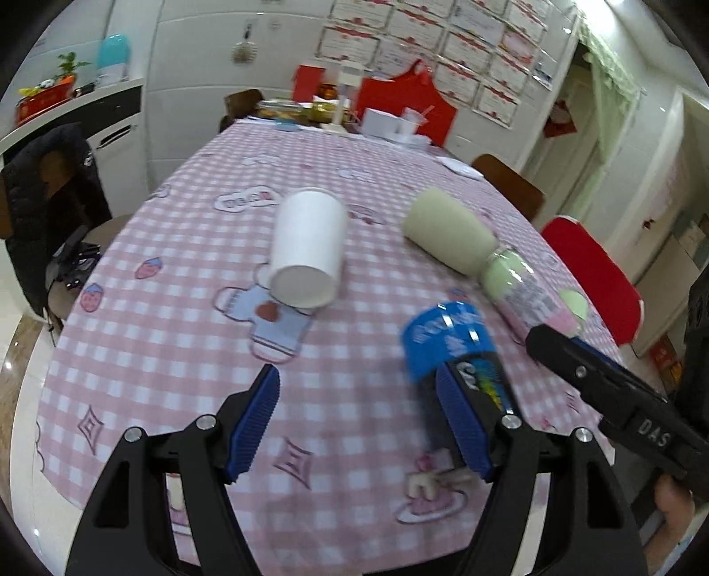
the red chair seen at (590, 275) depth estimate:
59.7 centimetres
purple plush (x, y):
not in the image
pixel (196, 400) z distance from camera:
14.5 centimetres
